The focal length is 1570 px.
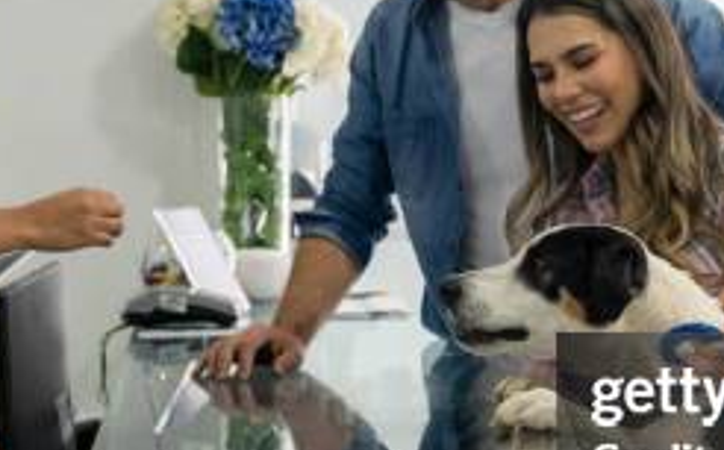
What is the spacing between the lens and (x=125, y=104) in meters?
3.23

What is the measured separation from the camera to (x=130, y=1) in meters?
3.21

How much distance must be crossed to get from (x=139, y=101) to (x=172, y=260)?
0.41 metres

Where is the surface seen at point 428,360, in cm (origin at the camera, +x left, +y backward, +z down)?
(-9, -220, 19)

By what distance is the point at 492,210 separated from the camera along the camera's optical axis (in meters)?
2.11

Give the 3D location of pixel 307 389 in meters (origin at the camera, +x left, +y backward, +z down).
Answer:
(0.06, -1.81, 0.19)

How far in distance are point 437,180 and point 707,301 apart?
680 millimetres

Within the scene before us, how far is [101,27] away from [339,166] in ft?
3.63

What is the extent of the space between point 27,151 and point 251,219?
1.57 ft

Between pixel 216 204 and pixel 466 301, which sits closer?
pixel 466 301

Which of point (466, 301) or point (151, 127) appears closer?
point (466, 301)

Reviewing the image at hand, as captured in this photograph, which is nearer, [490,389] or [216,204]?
[490,389]

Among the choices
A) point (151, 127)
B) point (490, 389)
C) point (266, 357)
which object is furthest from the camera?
point (151, 127)

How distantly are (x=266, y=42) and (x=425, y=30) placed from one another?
98 cm

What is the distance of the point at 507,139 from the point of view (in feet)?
6.87

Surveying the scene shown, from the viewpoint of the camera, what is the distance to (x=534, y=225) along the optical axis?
196 centimetres

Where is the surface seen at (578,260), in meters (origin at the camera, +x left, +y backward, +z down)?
(-0.23, -1.64, 0.04)

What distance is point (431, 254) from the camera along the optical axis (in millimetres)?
2184

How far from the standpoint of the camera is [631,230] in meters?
1.80

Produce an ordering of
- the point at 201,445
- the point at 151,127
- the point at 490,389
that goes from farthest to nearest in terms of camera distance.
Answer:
the point at 151,127, the point at 490,389, the point at 201,445

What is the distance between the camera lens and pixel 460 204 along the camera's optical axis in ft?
7.07

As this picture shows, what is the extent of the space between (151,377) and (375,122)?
502 millimetres

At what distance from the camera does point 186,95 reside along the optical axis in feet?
10.6
